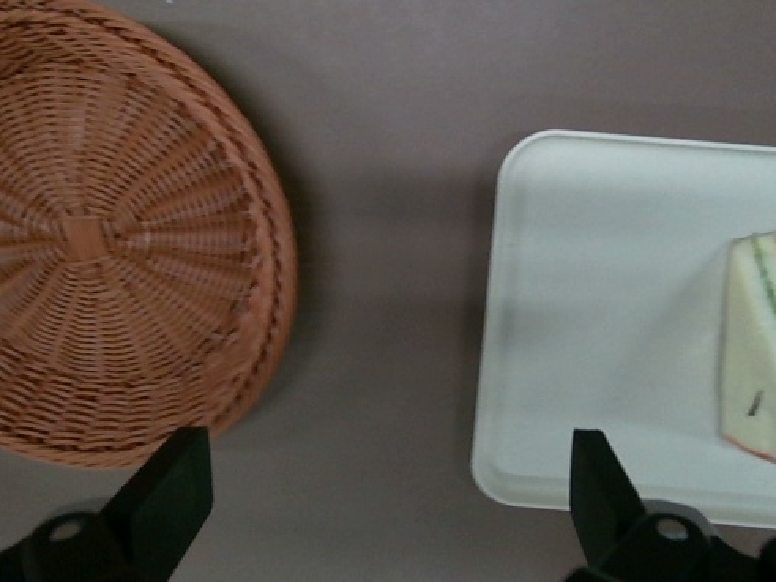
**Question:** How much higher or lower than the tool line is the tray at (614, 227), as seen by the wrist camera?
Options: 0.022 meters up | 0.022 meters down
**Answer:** 0.022 meters up

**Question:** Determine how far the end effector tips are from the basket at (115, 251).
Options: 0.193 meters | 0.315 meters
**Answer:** 0.315 meters

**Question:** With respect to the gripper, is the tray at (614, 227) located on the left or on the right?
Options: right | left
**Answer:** right

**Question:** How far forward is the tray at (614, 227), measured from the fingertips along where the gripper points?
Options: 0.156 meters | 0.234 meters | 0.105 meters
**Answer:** 0.234 meters

